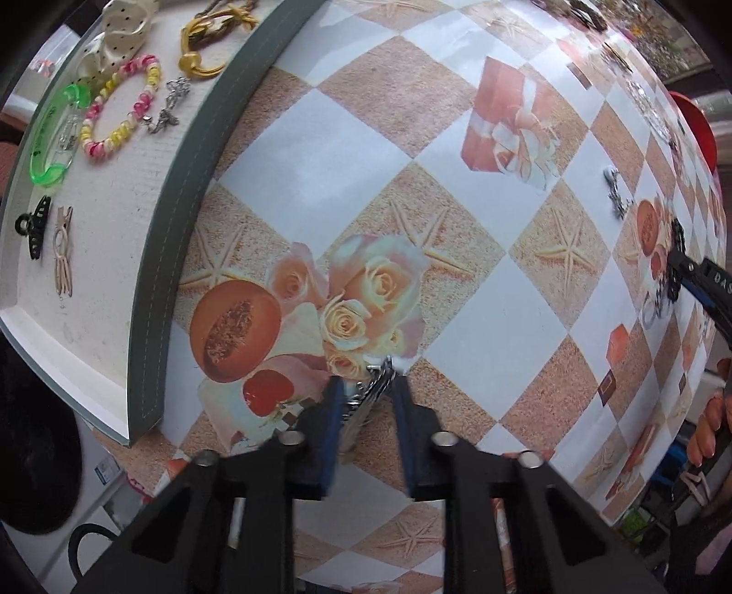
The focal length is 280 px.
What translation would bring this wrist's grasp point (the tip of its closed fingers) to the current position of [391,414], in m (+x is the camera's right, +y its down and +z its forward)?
(0.011, 0.015, 0.001)

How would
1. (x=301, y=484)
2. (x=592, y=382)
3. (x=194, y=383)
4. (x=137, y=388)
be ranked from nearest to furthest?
(x=301, y=484) → (x=137, y=388) → (x=194, y=383) → (x=592, y=382)

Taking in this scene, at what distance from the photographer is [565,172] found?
4.85 inches

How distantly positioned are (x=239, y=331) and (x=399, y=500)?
13.0 cm

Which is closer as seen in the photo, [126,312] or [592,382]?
[126,312]

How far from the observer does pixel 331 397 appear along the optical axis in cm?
10.3

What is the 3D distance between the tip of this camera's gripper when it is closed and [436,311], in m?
0.047

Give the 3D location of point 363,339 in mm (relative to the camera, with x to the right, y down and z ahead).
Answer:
(-3, 12, 125)

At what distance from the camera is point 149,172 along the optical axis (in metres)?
0.097

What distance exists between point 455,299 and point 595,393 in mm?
137

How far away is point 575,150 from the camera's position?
0.400 feet

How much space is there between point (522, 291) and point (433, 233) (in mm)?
56

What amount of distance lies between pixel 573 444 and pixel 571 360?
75 mm

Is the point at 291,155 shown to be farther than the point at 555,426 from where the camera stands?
No

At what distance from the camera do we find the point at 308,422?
0.290 ft

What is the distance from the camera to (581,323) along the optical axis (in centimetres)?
13.6

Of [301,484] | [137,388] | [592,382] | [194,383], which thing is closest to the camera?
[301,484]

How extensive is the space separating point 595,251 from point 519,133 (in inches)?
3.37

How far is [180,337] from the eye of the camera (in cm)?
11.6

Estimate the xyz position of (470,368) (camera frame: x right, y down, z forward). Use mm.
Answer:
(50, 28, 132)

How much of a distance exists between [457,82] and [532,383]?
174mm

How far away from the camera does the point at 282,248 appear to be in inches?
4.56

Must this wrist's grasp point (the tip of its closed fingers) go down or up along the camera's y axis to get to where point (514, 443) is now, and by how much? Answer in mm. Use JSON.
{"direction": "down", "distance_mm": 46}

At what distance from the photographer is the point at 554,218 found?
126 mm

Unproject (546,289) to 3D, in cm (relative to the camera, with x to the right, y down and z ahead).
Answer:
(9.6, -1.2, 13.1)

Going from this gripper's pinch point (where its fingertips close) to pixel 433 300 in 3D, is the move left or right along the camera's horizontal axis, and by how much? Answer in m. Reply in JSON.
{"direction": "right", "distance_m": 0.030}

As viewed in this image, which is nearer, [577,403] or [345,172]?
[345,172]
